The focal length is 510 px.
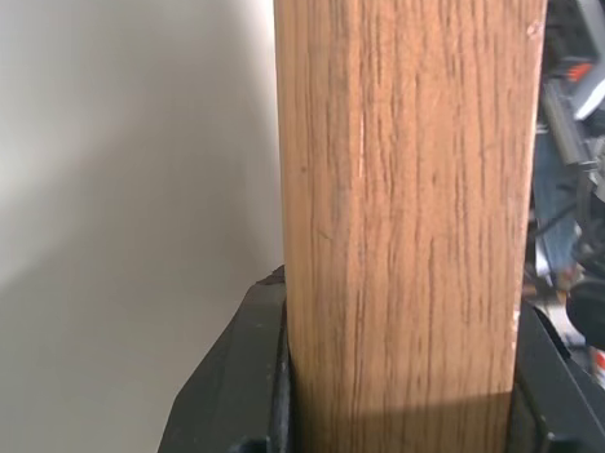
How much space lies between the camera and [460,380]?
59 millimetres

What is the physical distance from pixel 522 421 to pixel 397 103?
3.9cm

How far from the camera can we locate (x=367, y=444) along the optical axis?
61mm

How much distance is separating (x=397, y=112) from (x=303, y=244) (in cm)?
1.9

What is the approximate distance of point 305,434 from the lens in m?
0.07

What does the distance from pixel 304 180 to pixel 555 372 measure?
0.130ft

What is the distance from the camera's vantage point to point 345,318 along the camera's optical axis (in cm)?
5.8

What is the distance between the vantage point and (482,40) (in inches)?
2.20

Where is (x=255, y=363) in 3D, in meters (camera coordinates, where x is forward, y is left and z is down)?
(0.063, 0.006, 0.017)

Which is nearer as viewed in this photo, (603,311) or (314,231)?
(314,231)

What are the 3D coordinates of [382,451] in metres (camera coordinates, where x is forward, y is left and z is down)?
(0.061, -0.010, 0.028)

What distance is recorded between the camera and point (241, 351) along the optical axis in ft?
0.21

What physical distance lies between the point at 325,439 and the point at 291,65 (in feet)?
0.15

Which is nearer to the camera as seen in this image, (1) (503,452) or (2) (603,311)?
(1) (503,452)

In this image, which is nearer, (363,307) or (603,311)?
(363,307)

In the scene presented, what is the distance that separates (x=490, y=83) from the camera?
0.185ft

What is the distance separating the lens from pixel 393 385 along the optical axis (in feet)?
0.19

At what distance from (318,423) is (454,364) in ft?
0.06

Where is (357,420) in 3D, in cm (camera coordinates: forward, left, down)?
(6.1, -0.7, 2.3)

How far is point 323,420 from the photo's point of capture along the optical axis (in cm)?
6.3
